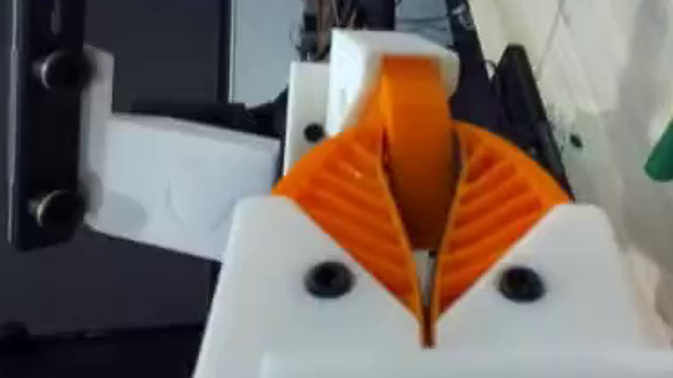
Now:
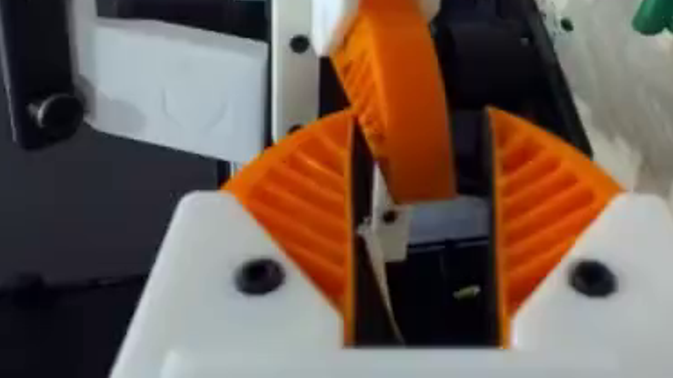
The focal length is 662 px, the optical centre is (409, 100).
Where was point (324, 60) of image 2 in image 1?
hidden
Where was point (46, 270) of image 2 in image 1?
[31, 315]
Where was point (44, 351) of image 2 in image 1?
out of view
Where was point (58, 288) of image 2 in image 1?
[43, 337]
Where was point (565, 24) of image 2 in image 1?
[574, 139]
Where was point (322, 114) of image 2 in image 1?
hidden
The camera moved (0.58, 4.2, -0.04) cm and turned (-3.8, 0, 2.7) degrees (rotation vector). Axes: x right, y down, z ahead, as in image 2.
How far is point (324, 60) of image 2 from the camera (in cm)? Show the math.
In image 1: hidden, so can't triangulate
Depth ≈ 26.6 cm
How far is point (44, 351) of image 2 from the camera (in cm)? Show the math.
In image 1: out of view, so can't triangulate
Depth ≈ 150.4 cm
